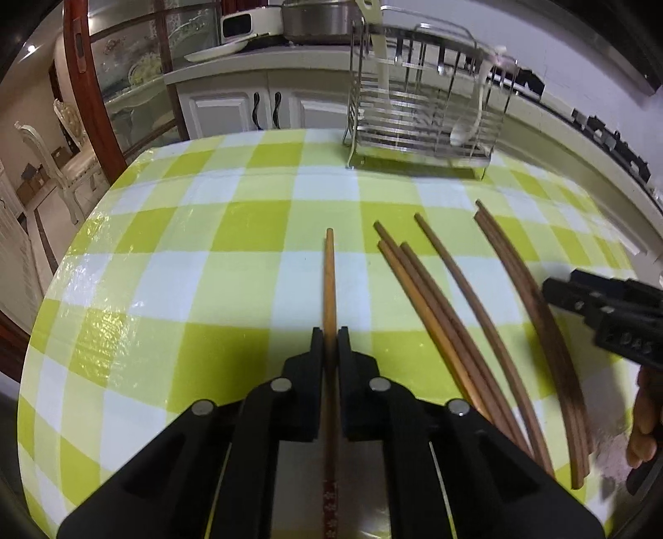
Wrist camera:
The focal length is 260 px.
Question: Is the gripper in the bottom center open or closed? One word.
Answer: Closed

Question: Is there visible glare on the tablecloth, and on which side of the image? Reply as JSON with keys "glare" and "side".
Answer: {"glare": true, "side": "left"}

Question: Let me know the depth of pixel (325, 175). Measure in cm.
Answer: Roughly 23.0 cm.

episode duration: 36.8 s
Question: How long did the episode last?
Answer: 36.8 s

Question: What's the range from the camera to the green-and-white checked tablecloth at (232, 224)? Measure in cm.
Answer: Roughly 18.9 cm.

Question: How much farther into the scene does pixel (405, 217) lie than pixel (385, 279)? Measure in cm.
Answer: Roughly 3.6 cm.

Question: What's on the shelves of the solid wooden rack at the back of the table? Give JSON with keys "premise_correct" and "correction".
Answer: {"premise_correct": false, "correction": "The rack at the back of the table is metal wire, not solid wood."}

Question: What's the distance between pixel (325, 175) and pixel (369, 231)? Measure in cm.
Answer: Roughly 8.3 cm.

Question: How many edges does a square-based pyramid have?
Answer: 8 edges

